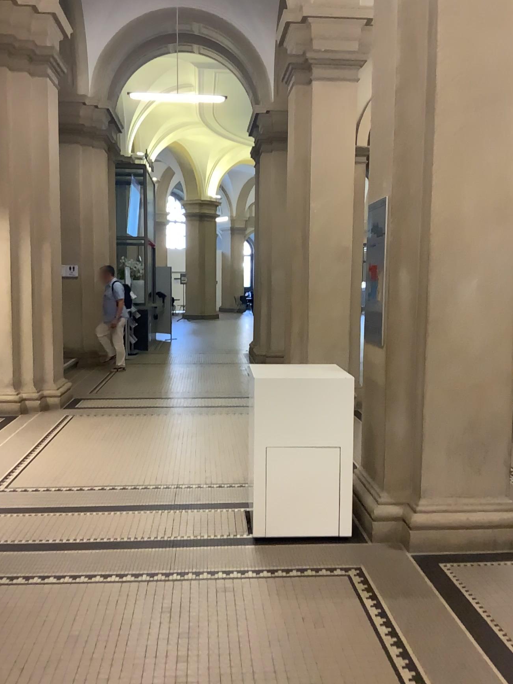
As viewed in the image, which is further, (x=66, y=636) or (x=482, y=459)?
(x=482, y=459)

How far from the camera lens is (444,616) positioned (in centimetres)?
296

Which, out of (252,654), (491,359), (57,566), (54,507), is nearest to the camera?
(252,654)

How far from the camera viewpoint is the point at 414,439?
3.78m

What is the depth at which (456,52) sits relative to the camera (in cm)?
351

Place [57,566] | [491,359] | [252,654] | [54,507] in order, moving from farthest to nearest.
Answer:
[54,507] > [491,359] > [57,566] > [252,654]

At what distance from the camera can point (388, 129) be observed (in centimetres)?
374

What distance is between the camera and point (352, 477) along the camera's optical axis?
412 centimetres

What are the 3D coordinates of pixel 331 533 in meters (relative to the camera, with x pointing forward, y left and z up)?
(3.75, -0.45, -1.14)

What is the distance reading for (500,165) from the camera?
3.58 metres

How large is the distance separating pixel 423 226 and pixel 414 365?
81cm

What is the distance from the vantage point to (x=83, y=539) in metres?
3.77

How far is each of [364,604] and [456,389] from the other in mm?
1344

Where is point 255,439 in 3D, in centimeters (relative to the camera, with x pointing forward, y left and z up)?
(375, 1, -58)

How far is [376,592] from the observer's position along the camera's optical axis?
3183mm

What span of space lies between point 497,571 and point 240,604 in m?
1.43

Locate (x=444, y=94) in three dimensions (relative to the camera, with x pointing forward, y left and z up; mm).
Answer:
(3529, -1058, 1399)

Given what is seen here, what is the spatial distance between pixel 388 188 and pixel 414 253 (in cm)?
43

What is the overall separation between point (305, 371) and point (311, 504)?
2.62 ft

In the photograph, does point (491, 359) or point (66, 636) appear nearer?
point (66, 636)

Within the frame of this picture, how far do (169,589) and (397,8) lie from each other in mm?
3461

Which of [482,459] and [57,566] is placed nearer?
[57,566]

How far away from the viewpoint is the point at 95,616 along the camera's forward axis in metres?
2.93
